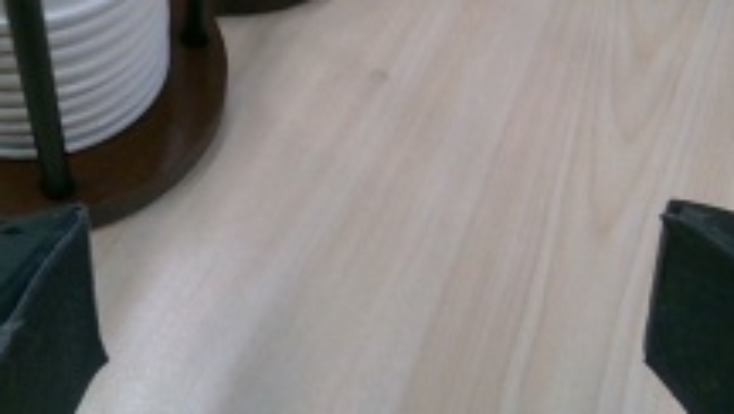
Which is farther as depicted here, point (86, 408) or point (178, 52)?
point (178, 52)

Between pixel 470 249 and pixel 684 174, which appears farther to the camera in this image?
pixel 684 174

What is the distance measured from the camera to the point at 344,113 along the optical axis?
22.4 cm

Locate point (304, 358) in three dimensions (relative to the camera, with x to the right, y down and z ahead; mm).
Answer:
(-15, 36, 177)

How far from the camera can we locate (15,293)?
75 mm

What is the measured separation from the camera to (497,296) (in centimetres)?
19.9

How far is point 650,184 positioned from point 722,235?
6.13 inches

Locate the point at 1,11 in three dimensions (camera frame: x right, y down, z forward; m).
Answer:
(-0.074, -0.040, 0.142)

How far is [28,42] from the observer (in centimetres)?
12.9

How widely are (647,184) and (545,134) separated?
1.34 inches

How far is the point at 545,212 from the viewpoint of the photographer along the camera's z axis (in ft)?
0.72

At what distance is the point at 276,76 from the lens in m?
0.23

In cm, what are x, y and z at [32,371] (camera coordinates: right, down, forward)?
(-3.6, 1.8, 7.6)

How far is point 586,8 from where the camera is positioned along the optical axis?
0.913 feet

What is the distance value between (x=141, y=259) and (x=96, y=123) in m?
0.04

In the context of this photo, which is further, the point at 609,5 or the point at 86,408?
the point at 609,5

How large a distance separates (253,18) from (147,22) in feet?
0.23

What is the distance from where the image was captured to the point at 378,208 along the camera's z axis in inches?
8.12

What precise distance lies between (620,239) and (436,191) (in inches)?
2.15

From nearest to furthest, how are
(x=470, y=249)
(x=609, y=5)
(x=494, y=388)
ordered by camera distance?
(x=494, y=388)
(x=470, y=249)
(x=609, y=5)

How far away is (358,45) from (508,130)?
0.06 m

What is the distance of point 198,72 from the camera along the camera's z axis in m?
0.21

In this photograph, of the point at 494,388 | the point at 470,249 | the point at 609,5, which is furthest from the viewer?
the point at 609,5
